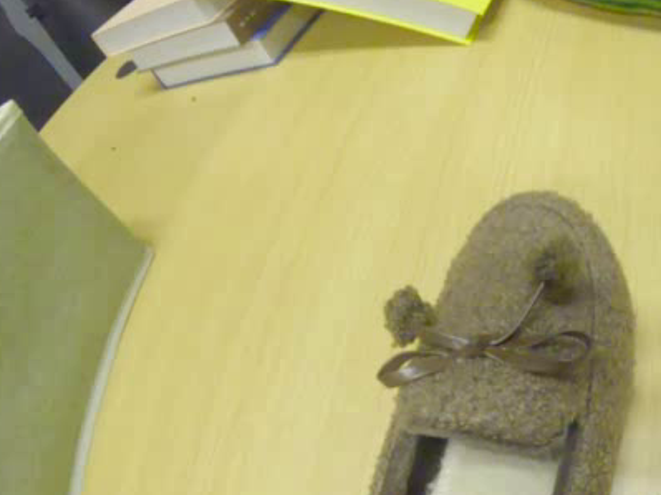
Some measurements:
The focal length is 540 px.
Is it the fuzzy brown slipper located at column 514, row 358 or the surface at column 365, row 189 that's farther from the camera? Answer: The surface at column 365, row 189.
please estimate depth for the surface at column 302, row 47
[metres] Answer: Roughly 0.524 metres.
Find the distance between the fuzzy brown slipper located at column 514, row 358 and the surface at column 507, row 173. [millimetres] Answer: Roughly 177 millimetres.
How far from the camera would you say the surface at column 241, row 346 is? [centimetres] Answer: Roughly 32.8 centimetres.
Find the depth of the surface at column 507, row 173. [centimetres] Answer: Roughly 31.2 centimetres.
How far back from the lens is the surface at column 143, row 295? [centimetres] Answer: Roughly 40.3 centimetres.
